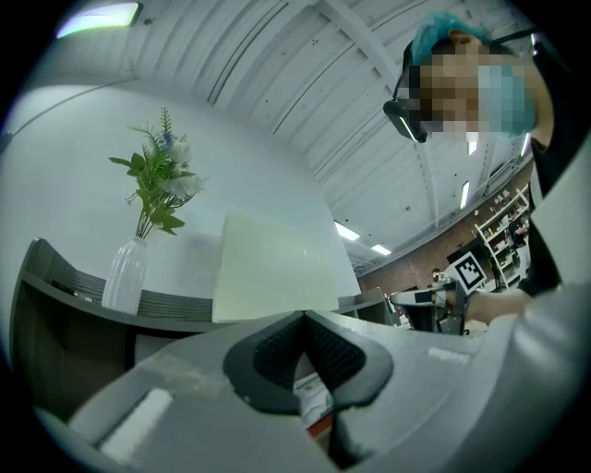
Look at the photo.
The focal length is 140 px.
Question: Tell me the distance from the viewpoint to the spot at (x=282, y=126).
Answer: It's roughly 1.190 metres from the lens.

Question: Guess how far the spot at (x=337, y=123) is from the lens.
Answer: Close to 1.222 metres.

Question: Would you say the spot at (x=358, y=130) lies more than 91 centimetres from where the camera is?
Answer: Yes

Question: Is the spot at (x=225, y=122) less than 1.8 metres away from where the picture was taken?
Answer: Yes

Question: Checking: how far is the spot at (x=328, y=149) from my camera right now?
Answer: About 1.471 metres.

